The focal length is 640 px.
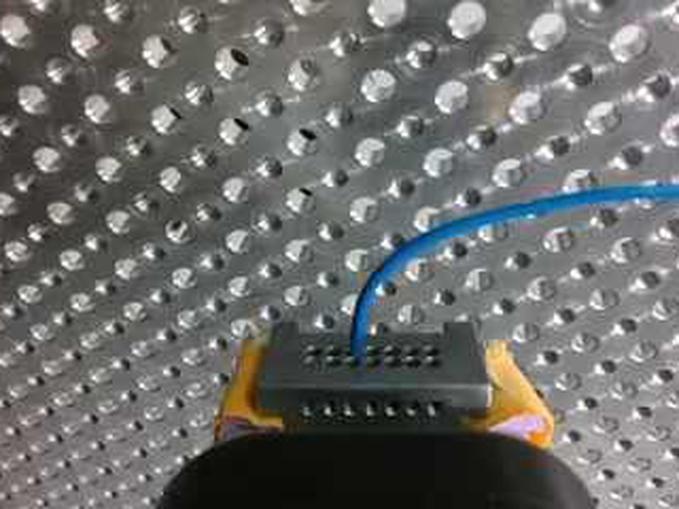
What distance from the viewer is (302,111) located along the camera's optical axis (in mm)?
182

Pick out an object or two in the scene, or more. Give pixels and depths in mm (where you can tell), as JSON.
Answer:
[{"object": "blue cable", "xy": [546, 202]}, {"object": "dark block", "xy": [376, 372], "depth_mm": 112}]

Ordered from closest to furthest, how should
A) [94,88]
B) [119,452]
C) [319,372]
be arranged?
[319,372] < [94,88] < [119,452]

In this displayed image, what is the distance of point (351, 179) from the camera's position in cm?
19.2

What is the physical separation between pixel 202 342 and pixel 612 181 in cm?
15.5

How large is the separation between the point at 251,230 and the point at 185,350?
68 millimetres

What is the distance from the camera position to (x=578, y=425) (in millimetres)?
242

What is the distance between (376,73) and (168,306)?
0.118 metres

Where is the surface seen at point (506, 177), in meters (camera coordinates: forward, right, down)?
(0.184, 0.048, -0.022)

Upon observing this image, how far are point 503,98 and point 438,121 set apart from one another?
0.018m

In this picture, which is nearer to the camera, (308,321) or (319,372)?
(319,372)

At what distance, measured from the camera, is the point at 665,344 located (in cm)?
21.2

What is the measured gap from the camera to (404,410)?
0.112 m

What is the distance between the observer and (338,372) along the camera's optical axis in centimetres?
11.3

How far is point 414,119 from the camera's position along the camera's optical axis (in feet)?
0.586

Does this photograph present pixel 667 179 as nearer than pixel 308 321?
Yes

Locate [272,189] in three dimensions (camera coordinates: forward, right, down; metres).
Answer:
(0.199, -0.021, -0.020)

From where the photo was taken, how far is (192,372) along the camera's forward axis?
0.257 metres
